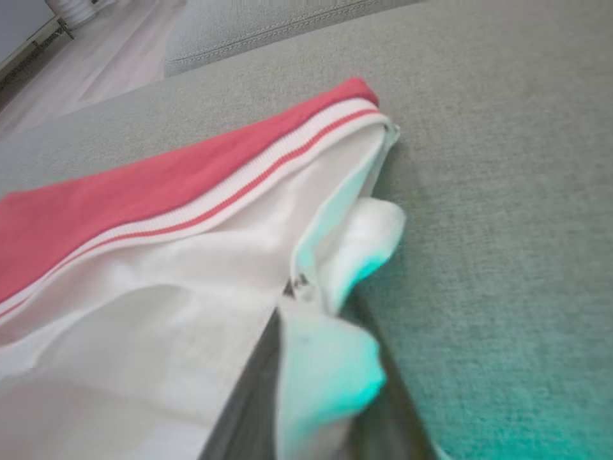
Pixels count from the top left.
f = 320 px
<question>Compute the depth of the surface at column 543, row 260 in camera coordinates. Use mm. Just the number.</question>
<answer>85</answer>
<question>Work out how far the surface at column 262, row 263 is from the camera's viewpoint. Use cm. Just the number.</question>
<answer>10.3</answer>
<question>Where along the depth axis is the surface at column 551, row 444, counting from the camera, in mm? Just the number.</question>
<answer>62</answer>
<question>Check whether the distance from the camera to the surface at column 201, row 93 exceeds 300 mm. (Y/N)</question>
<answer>N</answer>
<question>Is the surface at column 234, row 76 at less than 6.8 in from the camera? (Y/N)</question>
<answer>N</answer>
